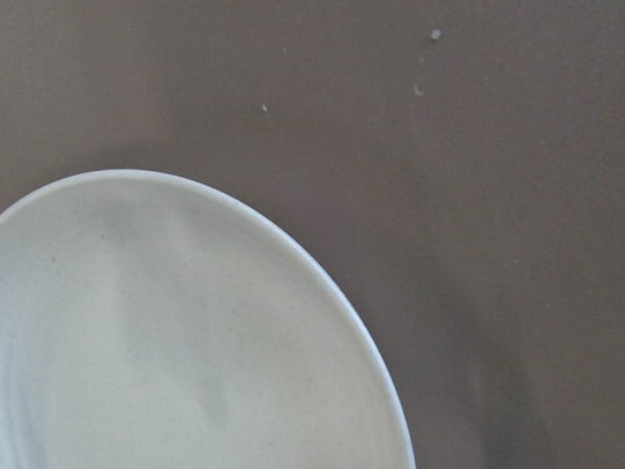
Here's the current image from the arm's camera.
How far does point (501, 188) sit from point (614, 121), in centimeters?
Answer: 3.5 cm
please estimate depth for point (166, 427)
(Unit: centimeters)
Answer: 20.8 cm
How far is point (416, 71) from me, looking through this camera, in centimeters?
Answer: 16.5 cm
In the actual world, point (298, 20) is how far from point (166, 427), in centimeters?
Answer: 15.8 cm
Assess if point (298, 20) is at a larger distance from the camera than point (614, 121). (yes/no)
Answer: Yes
